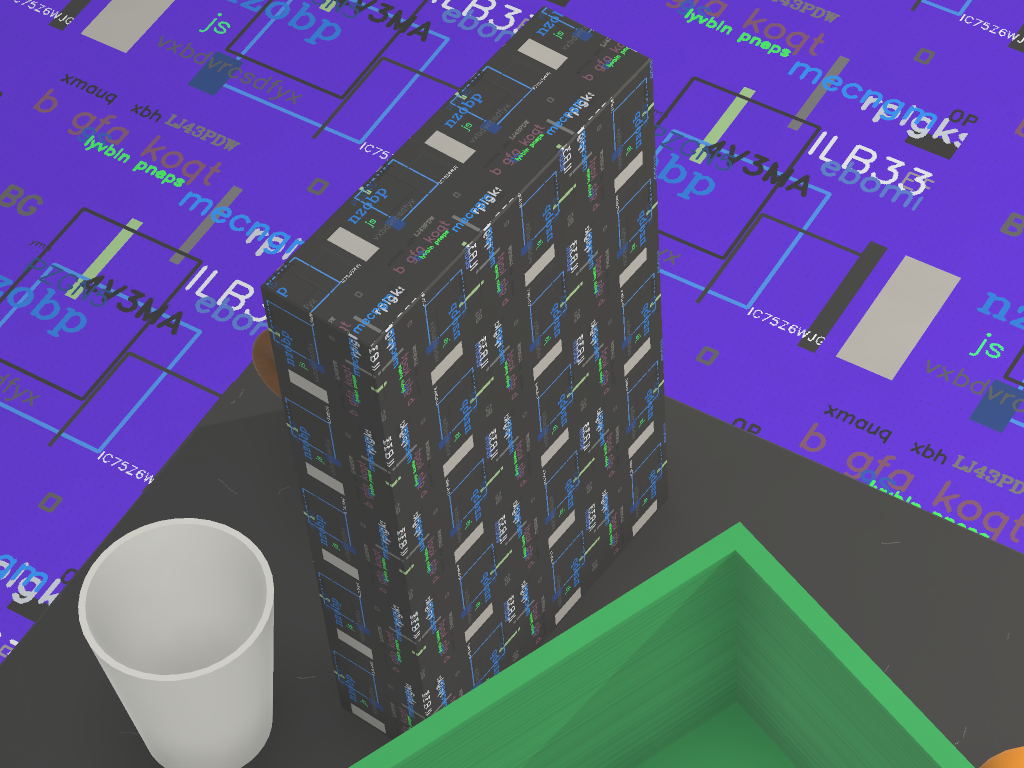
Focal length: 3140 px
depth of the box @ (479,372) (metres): 1.24
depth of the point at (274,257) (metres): 2.75
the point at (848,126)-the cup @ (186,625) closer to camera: cup @ (186,625)
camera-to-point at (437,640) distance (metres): 1.32
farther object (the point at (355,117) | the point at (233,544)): point at (355,117)
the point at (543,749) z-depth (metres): 1.31
